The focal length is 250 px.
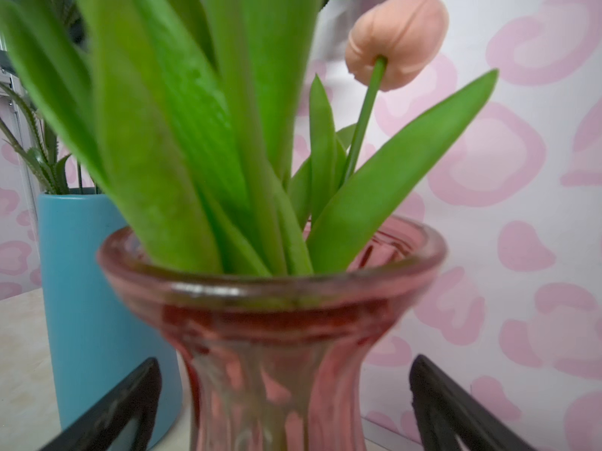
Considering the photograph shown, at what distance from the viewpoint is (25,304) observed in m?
0.44

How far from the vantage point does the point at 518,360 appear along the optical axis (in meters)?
0.21

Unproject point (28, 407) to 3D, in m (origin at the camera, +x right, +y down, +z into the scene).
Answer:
(-0.291, 0.182, 0.247)

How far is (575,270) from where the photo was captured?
192 mm

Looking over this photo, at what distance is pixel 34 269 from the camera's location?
55.4 cm

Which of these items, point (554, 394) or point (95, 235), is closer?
point (95, 235)

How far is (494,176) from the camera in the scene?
20.4 centimetres

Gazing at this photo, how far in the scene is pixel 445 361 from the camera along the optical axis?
0.24 metres

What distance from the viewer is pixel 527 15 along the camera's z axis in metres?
0.18

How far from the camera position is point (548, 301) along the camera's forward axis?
0.20 metres

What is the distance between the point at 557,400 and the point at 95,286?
14.13 inches

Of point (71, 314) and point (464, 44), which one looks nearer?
point (71, 314)

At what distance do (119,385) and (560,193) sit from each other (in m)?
0.27

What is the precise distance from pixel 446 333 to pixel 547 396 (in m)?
0.07

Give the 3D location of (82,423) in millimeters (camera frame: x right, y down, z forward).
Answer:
(-55, 47, 59)

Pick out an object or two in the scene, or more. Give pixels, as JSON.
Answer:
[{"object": "pink tulip", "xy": [397, 38]}, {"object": "pink glass vase", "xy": [275, 291]}, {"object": "tulips", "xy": [166, 155]}]

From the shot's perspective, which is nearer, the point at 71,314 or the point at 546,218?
the point at 71,314

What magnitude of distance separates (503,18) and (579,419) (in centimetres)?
28.2
